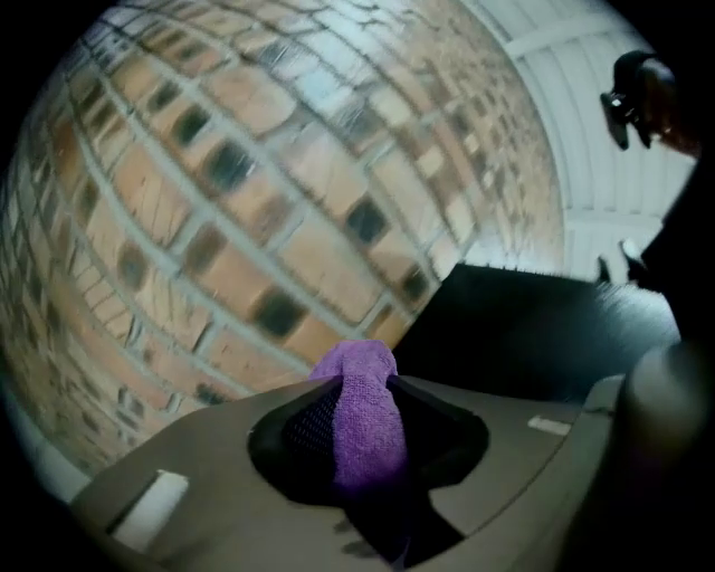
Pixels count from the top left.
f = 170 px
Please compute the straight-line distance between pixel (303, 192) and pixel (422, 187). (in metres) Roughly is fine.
about 0.14 metres
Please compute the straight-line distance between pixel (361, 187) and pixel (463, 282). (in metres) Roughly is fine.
about 0.15 metres
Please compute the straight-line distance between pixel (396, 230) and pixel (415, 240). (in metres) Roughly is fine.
about 0.03 metres
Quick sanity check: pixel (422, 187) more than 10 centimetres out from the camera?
yes
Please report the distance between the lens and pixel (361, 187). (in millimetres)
about 152 millimetres
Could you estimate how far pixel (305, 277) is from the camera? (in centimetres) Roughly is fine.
about 15 centimetres
